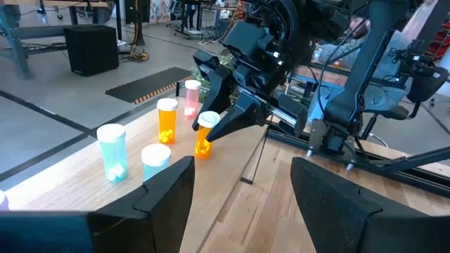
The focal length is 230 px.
**If the white cap seen at (111, 131) were slid straight toward the red-pink bottle seen at (193, 84), would it move right or left across the image?**
right

**Would the red-pink bottle seen at (193, 84) have a bigger row number than the white cap seen at (111, 131) in an image array where row 0 is the top?**
no

**Which way in the image would the red-pink bottle seen at (193, 84) need to slide to cover the white cap seen at (111, 131), right or left?**
left

